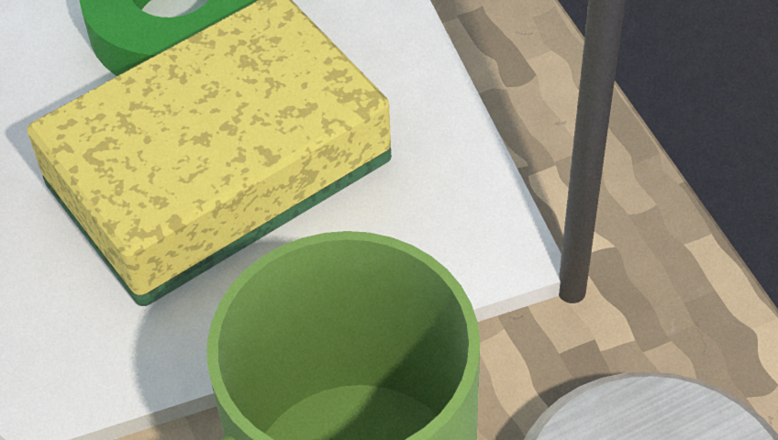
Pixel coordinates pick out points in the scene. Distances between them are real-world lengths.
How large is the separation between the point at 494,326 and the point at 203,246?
0.100m

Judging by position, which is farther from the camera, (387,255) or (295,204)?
(295,204)

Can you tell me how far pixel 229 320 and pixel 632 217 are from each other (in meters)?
0.174

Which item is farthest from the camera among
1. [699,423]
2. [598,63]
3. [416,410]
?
[416,410]

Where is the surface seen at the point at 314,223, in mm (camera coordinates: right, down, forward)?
(-26, 1, 536)

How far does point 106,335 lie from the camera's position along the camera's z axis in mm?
512

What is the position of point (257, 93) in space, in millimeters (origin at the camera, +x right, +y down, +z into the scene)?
(-44, -42, 528)

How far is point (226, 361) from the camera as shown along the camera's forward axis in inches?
17.02

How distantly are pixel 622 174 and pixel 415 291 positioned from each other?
136 millimetres

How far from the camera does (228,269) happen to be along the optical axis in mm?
526

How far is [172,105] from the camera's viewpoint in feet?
1.725

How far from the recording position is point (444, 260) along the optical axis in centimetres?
52.5

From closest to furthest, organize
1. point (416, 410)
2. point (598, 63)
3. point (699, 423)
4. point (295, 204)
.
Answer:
1. point (598, 63)
2. point (699, 423)
3. point (416, 410)
4. point (295, 204)

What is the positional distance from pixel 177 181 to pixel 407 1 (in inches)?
5.34

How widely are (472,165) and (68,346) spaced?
0.151 meters

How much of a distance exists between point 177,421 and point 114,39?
0.478 ft

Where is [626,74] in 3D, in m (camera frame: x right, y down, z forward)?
(0.176, -0.108, 1.162)

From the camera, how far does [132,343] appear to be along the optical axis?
1.672ft

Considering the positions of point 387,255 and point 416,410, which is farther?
point 416,410

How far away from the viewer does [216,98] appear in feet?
1.729

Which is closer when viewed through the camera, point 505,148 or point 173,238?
point 173,238

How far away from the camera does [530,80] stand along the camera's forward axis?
582 millimetres

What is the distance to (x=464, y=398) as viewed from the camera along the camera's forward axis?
0.407 m
